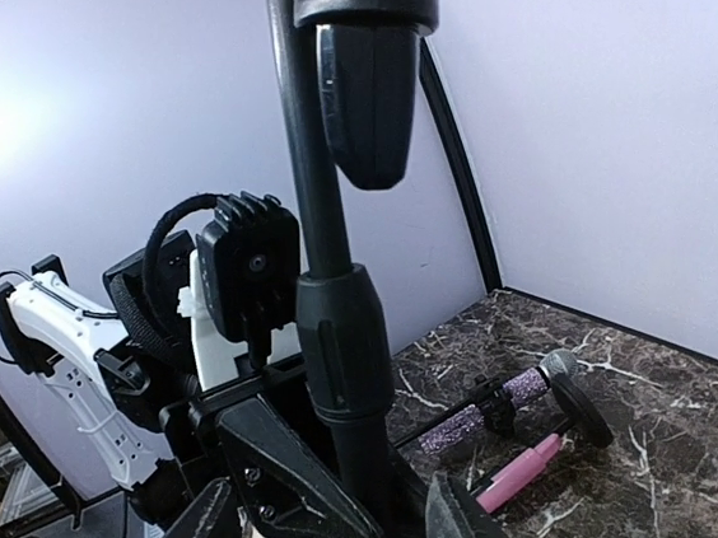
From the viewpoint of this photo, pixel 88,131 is 58.2 cm away.
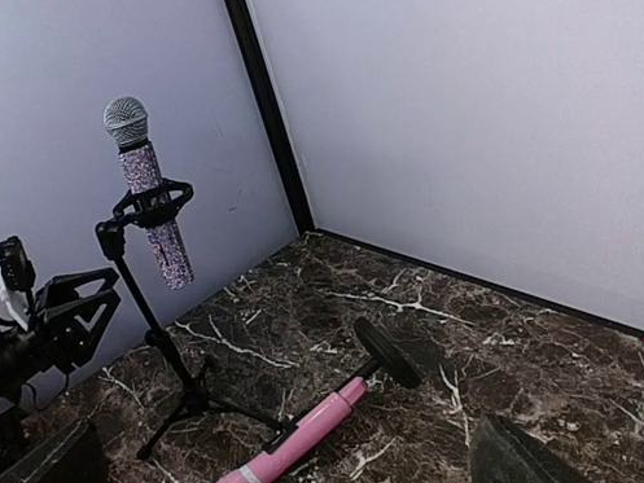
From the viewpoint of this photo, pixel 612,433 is 39.4 cm away.
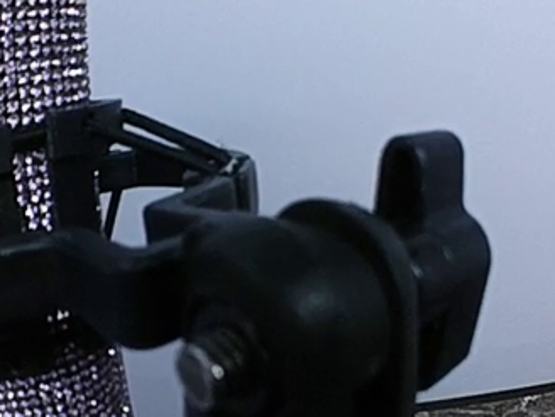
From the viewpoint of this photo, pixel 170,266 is 5.8 cm away.
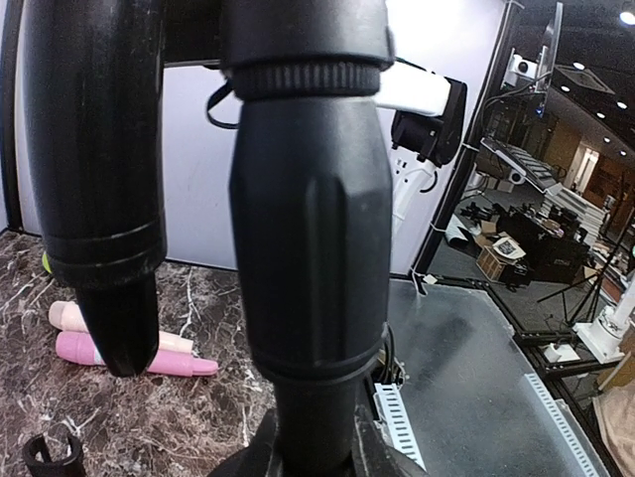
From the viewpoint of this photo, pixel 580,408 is 51.1 cm away.
